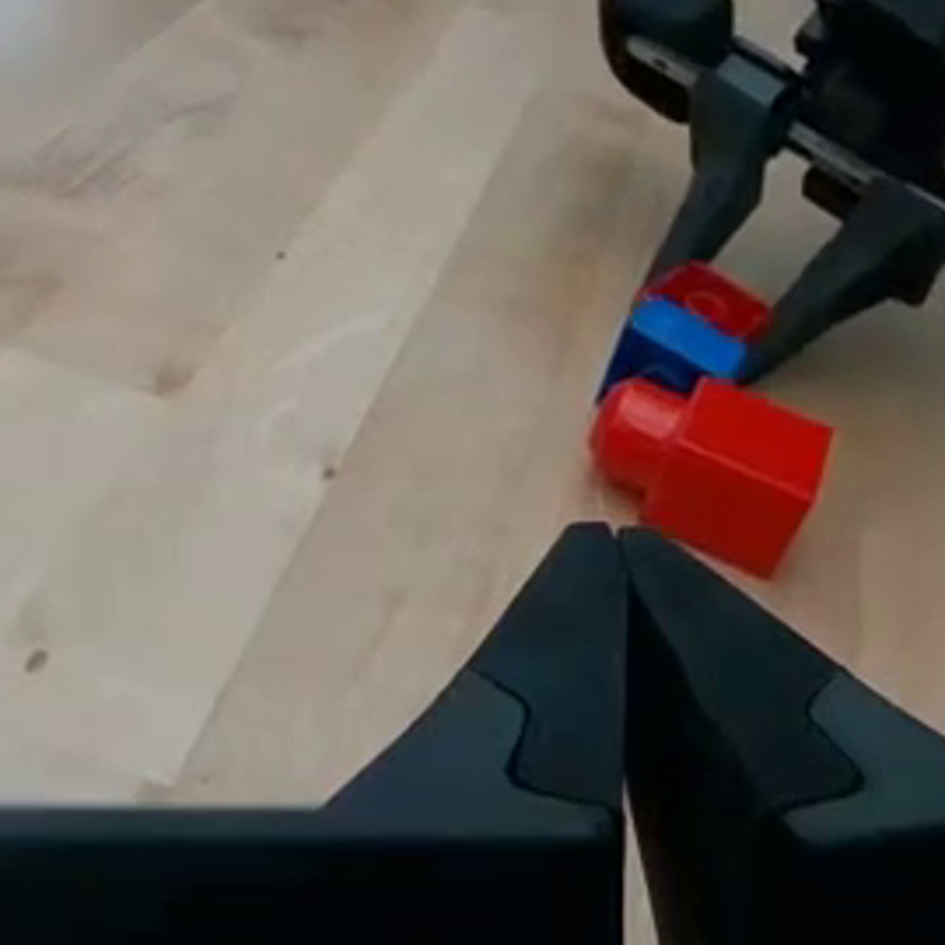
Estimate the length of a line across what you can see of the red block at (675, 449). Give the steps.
Actual size ~ 5.6 cm
Edges: (601, 416), (806, 507)
Apparent size = sqrt((806 - 601)**2 + (507 - 416)**2) = 224 px
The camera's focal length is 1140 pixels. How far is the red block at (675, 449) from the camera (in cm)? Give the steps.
Depth = focal length * actual size / apparent size = 1140 * 5.6 / 224 = 28.5 cm
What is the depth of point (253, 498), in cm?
27.6
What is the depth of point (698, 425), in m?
0.28
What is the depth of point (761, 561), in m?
0.29
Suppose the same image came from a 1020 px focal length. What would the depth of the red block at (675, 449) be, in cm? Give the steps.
Depth = focal length * actual size / apparent size = 1020 * 5.6 / 224 = 25.5 cm
